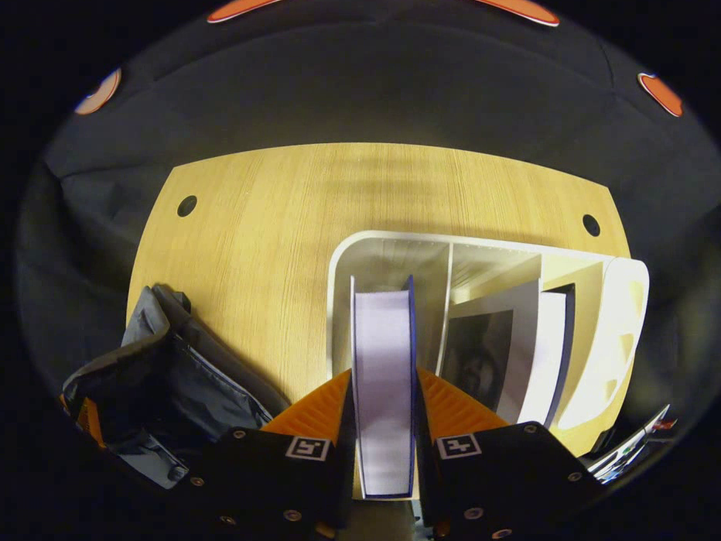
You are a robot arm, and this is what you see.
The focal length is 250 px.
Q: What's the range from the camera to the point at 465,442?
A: Depth: 6.1 cm.
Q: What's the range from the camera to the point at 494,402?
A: Depth: 12.3 cm.
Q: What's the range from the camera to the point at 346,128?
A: Depth: 38.4 cm.
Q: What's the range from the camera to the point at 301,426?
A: Depth: 8.4 cm.
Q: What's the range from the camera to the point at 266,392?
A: Depth: 31.4 cm.
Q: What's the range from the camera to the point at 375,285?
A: Depth: 32.1 cm.
